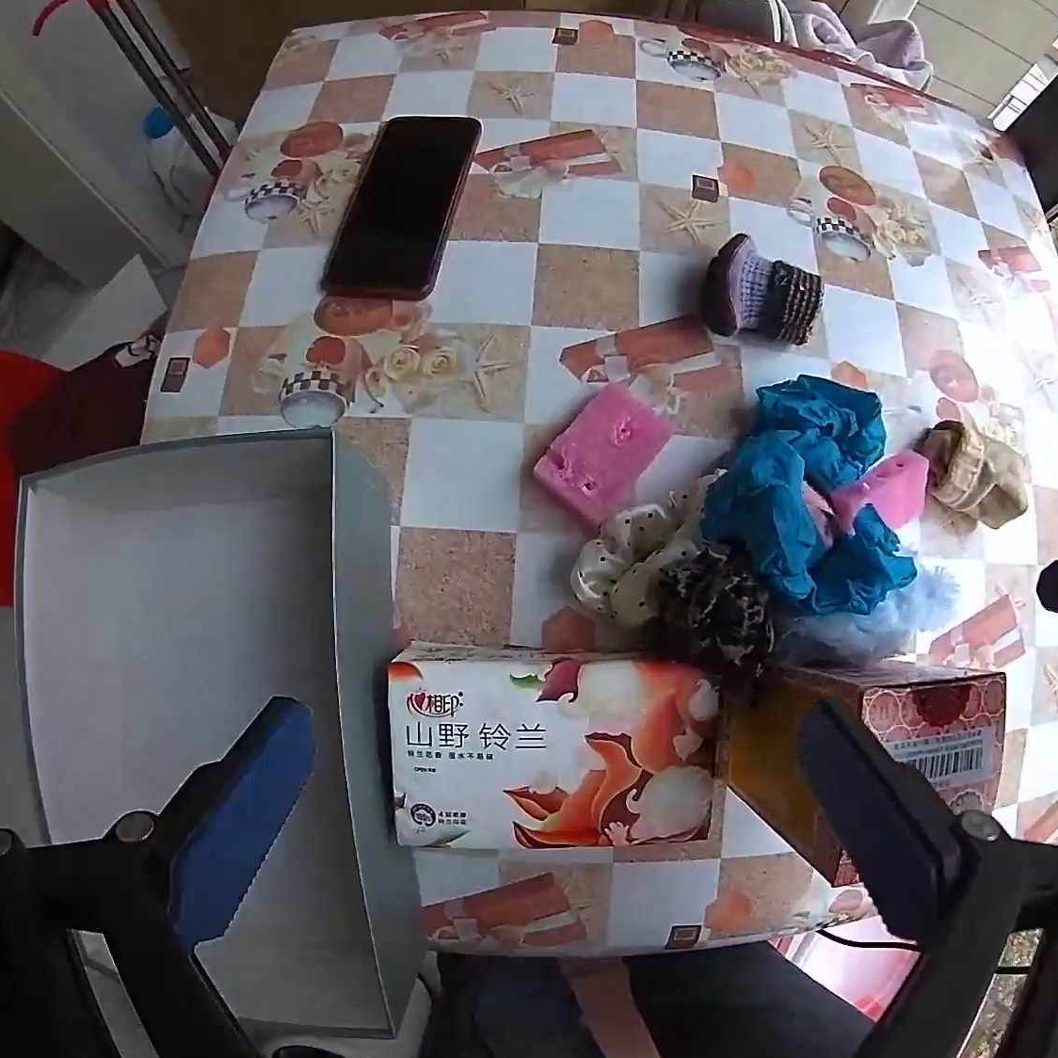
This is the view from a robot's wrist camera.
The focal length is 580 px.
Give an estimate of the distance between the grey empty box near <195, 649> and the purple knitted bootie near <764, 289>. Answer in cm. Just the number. 40.8
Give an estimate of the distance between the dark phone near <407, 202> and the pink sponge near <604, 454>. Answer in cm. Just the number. 22.3
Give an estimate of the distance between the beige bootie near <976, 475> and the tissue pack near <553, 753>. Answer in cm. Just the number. 31.0
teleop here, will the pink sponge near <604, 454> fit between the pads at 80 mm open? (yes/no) yes
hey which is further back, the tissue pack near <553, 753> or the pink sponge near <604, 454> pink sponge
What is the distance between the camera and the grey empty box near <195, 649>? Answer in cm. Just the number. 30.4
